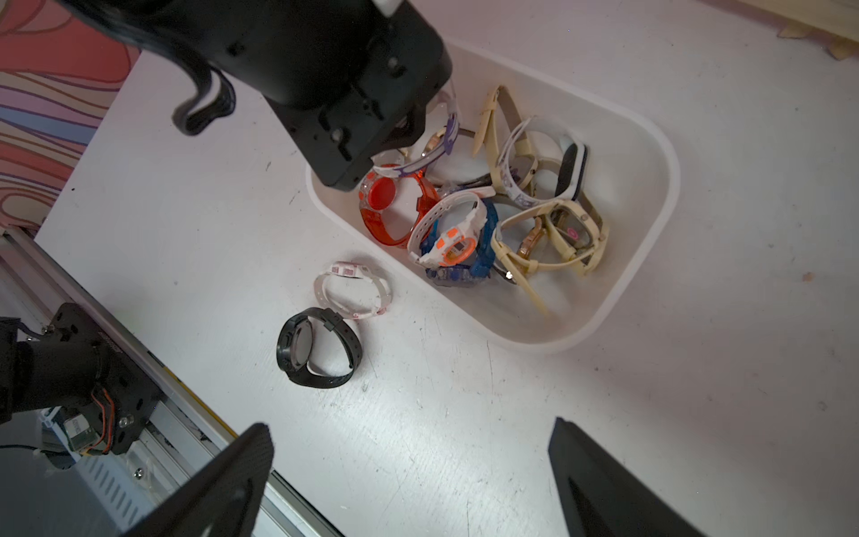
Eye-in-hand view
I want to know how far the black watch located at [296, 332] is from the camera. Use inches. 9.9
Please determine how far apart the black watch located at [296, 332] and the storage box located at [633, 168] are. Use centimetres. 28.2
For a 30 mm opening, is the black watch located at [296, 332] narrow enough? Nope
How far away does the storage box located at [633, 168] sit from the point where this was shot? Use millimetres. 212
